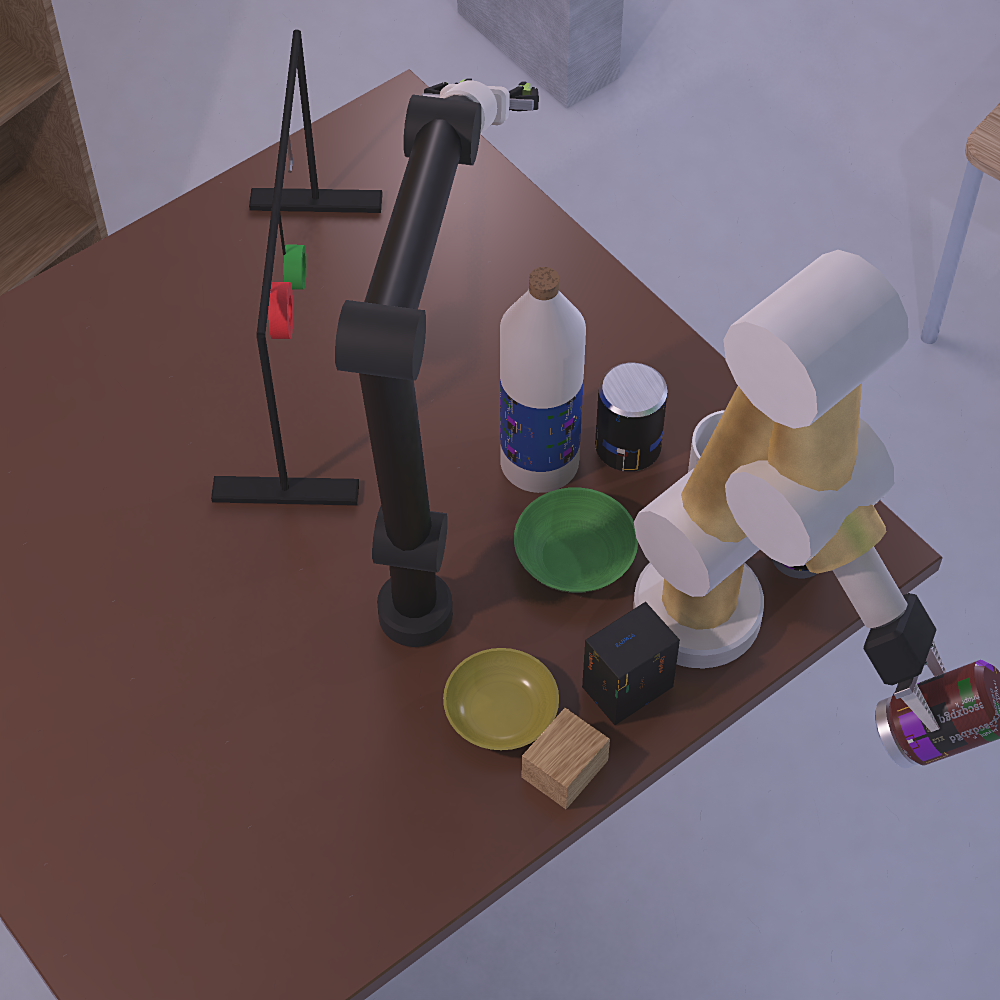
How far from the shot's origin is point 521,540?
7.120 feet

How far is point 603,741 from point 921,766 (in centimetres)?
112.5

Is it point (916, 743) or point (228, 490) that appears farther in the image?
point (228, 490)

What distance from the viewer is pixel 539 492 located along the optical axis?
2236mm

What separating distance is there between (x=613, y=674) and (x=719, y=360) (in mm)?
496

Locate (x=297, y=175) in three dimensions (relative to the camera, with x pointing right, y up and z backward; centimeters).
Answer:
(-25.0, 40.1, -250.4)

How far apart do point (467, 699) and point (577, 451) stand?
31.3 centimetres

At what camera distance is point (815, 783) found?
2.980 meters

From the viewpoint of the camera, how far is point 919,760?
186.7 cm

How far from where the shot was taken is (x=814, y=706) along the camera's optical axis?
3052 mm

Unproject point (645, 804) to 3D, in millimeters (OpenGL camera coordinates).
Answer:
(212, -445, -2962)

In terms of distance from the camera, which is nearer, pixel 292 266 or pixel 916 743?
pixel 916 743

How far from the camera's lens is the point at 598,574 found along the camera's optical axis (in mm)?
2172

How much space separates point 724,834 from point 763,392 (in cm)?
138.9

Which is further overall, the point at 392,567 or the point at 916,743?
the point at 392,567

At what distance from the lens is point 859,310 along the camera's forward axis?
1.632 m

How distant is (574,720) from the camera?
202.3 centimetres

